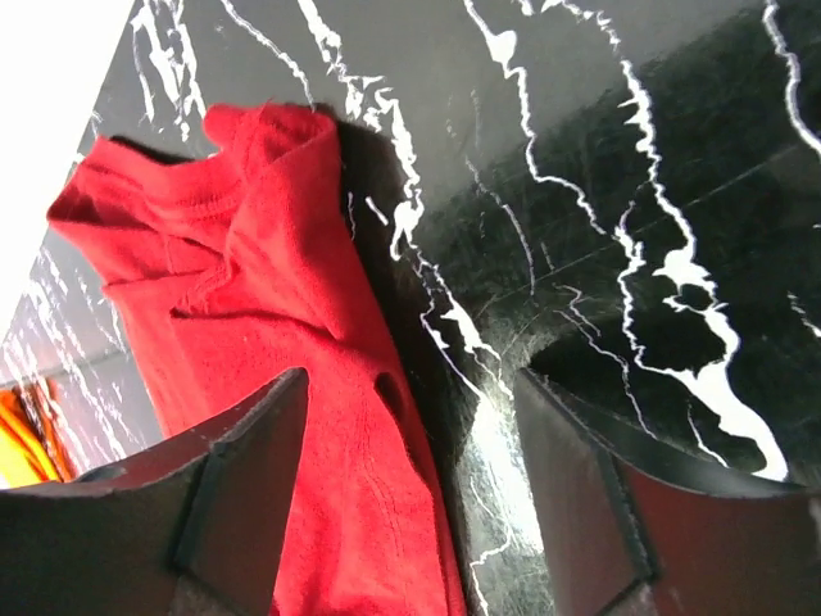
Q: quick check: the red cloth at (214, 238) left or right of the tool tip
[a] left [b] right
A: a
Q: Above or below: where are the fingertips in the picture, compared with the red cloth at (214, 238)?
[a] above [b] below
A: b
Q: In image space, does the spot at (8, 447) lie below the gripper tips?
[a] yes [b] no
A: a
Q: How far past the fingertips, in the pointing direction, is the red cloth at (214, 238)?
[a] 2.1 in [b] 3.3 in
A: b
